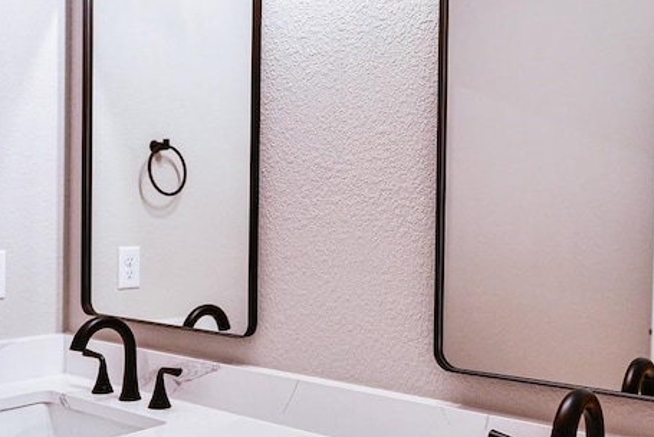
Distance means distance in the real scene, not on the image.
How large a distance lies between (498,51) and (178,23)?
812 mm

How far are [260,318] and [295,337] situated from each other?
98 millimetres

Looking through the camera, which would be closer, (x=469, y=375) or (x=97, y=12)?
(x=469, y=375)

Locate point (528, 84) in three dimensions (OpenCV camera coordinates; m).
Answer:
(0.32, -0.22, 1.21)

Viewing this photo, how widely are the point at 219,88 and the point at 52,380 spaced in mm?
839

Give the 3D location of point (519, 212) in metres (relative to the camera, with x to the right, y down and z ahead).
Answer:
(0.31, -0.01, 1.22)

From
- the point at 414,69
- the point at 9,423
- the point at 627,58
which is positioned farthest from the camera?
the point at 9,423

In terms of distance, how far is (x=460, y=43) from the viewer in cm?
128

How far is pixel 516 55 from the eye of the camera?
1223 mm

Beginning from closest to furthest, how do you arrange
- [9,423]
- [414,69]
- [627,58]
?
[627,58]
[414,69]
[9,423]

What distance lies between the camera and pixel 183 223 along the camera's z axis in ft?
5.66

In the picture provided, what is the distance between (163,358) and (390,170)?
708 millimetres

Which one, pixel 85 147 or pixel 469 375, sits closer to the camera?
pixel 469 375

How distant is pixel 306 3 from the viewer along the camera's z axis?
1.51 metres

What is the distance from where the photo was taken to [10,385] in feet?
5.87

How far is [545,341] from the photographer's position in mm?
1194

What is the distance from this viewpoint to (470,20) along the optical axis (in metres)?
1.27

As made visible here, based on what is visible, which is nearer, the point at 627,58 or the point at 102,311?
the point at 627,58

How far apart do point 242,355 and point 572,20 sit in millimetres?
931

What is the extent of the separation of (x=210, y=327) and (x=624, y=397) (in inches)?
34.6

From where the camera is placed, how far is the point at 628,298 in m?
1.12

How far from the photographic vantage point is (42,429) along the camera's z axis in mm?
1711

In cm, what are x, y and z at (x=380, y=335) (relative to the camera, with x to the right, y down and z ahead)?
(10, 22, 140)
